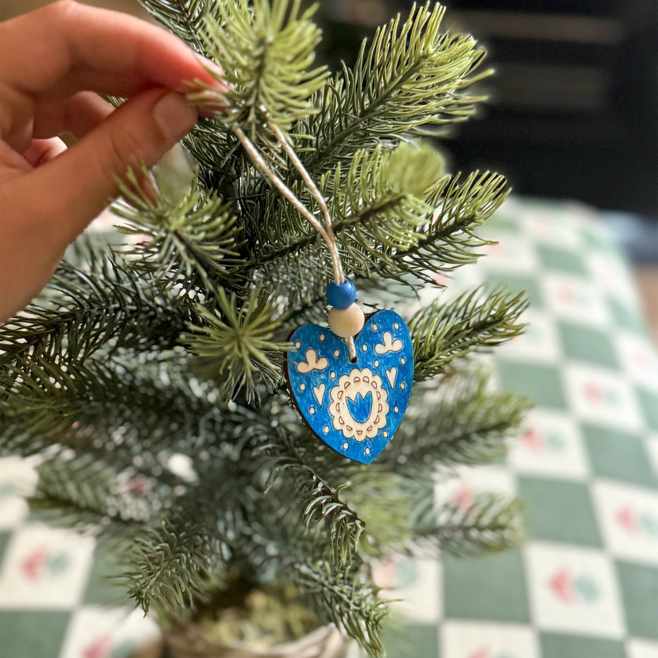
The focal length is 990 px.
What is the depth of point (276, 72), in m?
0.29
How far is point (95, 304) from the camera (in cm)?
35.8
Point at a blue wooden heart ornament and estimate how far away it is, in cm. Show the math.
Pixel: (351, 385)
Edge pixels: (344, 454), (370, 316)
Size in the image = sqrt((370 - 344)**2 + (454 - 316)**2) = 140 px
True size ~ 5.0 cm
Distance from the camera = focal length * true size / size in the image = 990 * 5.0 / 140 = 35.4 cm
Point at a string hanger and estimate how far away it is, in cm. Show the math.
Pixel: (340, 287)
Edge pixels: (196, 81), (356, 354)
Size in the image = sqrt((356 - 196)**2 + (354 - 81)**2) = 316 px
True size ~ 10.3 cm
Distance from the camera = focal length * true size / size in the image = 990 * 10.3 / 316 = 32.3 cm
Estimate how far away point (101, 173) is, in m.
0.32
